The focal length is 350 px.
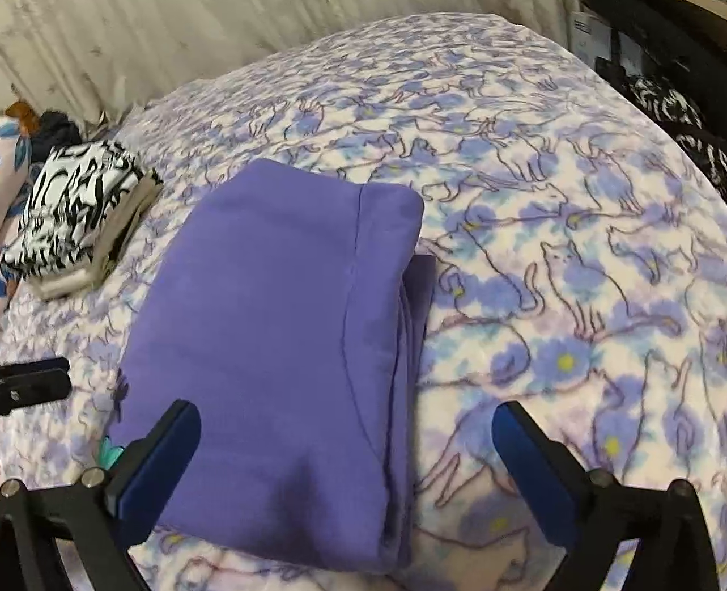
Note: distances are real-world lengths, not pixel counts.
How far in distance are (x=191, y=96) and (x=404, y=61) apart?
2.506 feet

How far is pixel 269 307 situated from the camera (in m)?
0.21

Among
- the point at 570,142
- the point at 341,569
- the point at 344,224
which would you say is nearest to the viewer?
the point at 341,569

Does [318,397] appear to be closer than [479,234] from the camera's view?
Yes

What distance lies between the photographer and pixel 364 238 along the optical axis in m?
0.24

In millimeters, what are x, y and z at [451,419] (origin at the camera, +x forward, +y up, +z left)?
(223, -85, -62)

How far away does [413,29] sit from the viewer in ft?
2.40

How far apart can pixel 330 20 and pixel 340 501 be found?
53.58 inches

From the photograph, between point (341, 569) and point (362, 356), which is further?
point (362, 356)

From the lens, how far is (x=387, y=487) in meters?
0.16

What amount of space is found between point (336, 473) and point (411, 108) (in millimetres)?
502

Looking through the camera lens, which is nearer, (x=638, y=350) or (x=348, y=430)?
(x=348, y=430)

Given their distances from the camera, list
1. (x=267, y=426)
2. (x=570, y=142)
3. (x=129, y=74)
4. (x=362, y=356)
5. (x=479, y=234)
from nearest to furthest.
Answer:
(x=267, y=426) < (x=362, y=356) < (x=479, y=234) < (x=570, y=142) < (x=129, y=74)

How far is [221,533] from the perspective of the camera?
13.3 cm

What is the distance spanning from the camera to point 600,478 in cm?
6.6

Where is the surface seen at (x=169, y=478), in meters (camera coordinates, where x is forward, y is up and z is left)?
(0.083, -0.056, 0.059)

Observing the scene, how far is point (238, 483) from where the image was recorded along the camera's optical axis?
0.492 ft

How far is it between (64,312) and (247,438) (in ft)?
1.76

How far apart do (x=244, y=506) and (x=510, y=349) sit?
0.666 ft

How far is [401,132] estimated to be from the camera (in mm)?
442

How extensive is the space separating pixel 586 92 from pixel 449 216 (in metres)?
0.38

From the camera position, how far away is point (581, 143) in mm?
344

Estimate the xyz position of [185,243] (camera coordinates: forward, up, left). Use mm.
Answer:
(249, 42, 142)
